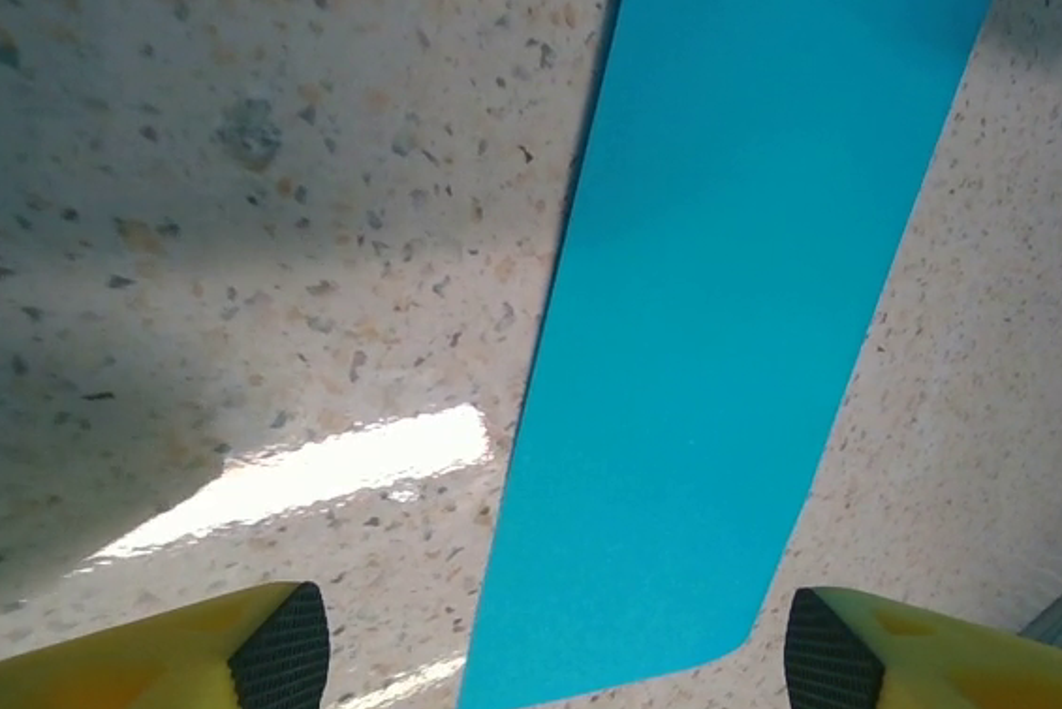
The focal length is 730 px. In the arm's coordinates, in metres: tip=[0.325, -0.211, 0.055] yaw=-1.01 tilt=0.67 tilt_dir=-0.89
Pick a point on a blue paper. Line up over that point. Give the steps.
Blue paper: at (794, 42)
Spot straight below the gripper: (399, 476)
Offset right in the picture ≈ 0.092 m
Offset up in the picture ≈ 0.068 m
Picture right, in the arm's axes = (cos(yaw), sin(yaw)) = (cos(-1.01), sin(-1.01)) = (0.532, -0.847)
Picture up, in the arm's axes = (-sin(yaw), cos(yaw)) = (0.847, 0.532)
Move = offset right × picture right + offset up × picture up = 0.092 × (0.532, -0.847) + 0.068 × (0.847, 0.532) = (0.107, -0.042) m
New position = tip + move = (0.325, -0.211) + (0.107, -0.042) = (0.432, -0.253) m
Distance to move = √(0.107² + (-0.042)²) = 0.115 m
Lined up before the move (within 0.02 m)? 0.115 ≥ 0.02, so no
